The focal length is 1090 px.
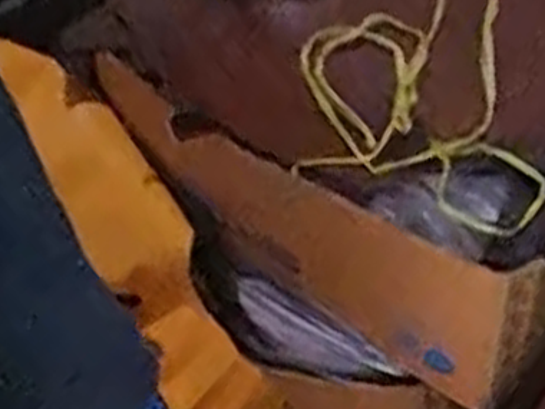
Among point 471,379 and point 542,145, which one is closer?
point 471,379

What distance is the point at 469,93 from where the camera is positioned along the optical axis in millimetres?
1333

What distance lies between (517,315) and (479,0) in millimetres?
440

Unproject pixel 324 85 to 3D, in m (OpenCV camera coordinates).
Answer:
(0.064, -0.146, 1.342)

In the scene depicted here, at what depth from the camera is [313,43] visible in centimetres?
140.0

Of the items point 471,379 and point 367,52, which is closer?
point 471,379

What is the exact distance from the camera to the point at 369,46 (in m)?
1.395

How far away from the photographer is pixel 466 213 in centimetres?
121.3

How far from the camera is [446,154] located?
1279 mm

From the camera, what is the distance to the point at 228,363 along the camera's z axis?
53.50 inches

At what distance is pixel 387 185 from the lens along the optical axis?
4.129 feet

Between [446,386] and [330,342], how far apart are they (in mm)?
171

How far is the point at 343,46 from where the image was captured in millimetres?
1422

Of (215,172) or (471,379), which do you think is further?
(215,172)

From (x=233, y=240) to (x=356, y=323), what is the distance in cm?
19.2

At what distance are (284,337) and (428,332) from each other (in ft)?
0.754

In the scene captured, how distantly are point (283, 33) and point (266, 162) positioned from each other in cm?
24.4

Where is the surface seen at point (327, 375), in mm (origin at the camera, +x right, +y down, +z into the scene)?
(69, 215, 1361)

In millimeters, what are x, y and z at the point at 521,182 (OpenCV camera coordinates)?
(284, -25, 1227)

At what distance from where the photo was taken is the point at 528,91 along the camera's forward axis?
1.362 m

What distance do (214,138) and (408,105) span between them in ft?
0.828
